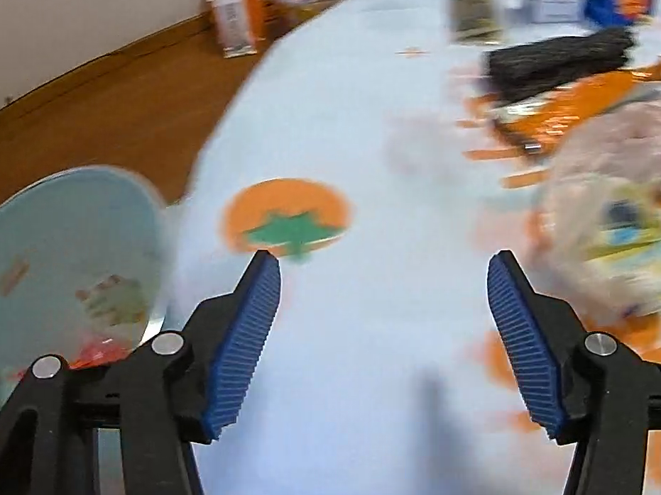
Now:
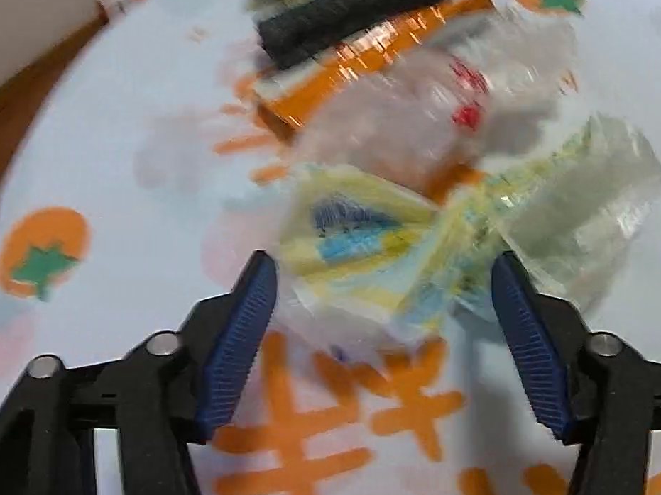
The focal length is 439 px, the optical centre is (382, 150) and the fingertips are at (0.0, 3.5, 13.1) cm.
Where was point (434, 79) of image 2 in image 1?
[657, 127]
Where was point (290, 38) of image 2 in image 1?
[527, 74]
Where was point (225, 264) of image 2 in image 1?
[495, 246]
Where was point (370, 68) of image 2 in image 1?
[589, 110]
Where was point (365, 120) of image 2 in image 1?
[603, 151]
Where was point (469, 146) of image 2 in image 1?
out of view
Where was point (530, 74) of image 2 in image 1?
out of view
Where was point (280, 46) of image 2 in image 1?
[515, 79]
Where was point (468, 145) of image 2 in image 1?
out of view
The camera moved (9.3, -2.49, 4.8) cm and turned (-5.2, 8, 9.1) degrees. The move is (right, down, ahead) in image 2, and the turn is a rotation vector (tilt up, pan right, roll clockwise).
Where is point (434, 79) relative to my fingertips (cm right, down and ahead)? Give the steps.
In image 1: (657, 127)
Lens distortion: too large to triangulate
Estimated depth ≈ 17.0 cm
Right of the camera = (x - centre x) × depth / focal length = (434 - 382) × 17.0 / 439 = 2.0 cm
Down from the camera = (y - centre y) × depth / focal length = (79 - 150) × 17.0 / 439 = -2.7 cm
Offset = (right, down, depth) - fingertips = (2.0, -2.7, 17.0) - (0.0, 3.5, 13.1) = (2.0, -6.2, 3.9) cm
Would closing now pinch that exact spot? no
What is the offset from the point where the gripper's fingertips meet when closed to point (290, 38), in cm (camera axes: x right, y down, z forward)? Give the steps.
In image 1: (527, 74)
Lens distortion: small
With the camera's turn undone = (527, 74) rotated by (5.2, -8, -9.1) degrees = (448, 18)
Disparity in x = 448 - 290 = 158 px
Pixels from centre = 448 - 382 = 66 px
Depth = (focal length × move right - pixels from centre × move ahead) / disparity = (439 × 9.3 - 66 × 4.8) / 158 = (4082.7 - 316.8) / 158 = 3765.9 / 158 = 23.8 cm
Right of the camera ≈ -5.2 cm
Down from the camera ≈ -6.3 cm
Offset = (right, down, depth) - fingertips = (-5.2, -6.3, 23.8) - (0.0, 3.5, 13.1) = (-5.2, -9.8, 10.7) cm
Would closing now pinch that exact spot? no
